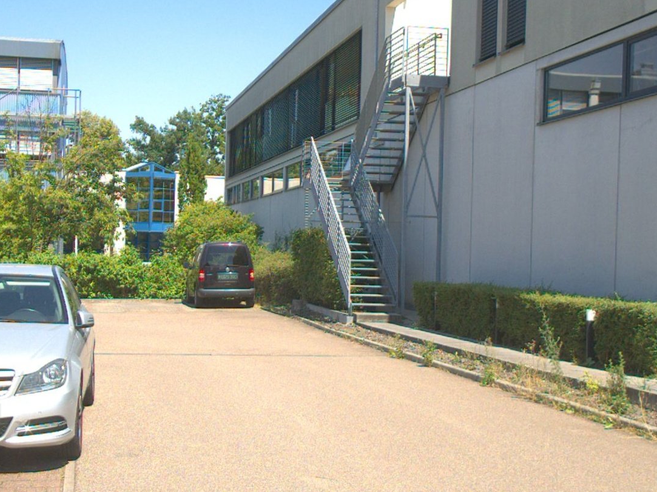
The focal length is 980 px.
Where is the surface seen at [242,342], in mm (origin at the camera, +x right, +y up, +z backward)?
(-1621, -1730, -18465)

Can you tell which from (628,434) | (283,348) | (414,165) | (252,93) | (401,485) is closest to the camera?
(401,485)

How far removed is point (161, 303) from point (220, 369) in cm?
1741

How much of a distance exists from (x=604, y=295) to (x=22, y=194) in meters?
22.9

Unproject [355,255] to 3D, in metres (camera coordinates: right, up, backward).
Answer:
(0.74, -0.27, -26.95)

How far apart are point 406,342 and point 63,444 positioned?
10.7 meters

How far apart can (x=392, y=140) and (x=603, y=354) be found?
12161 millimetres

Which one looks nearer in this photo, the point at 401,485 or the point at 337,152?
the point at 401,485

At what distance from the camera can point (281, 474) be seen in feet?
23.5

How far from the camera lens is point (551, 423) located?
32.3 ft

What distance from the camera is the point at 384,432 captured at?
9050mm

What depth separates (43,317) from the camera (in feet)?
26.9

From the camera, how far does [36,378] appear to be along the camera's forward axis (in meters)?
7.04

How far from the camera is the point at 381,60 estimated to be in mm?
23791

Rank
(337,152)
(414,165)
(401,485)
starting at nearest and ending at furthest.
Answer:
(401,485)
(414,165)
(337,152)

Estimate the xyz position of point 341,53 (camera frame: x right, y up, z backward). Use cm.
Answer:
(42, 609, -3266)

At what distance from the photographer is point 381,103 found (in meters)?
23.6

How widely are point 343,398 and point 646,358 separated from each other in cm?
399

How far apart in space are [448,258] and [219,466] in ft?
51.1

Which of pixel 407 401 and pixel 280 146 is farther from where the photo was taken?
pixel 280 146

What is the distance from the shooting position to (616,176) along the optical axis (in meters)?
15.6

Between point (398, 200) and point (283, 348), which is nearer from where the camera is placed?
point (283, 348)

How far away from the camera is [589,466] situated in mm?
7864
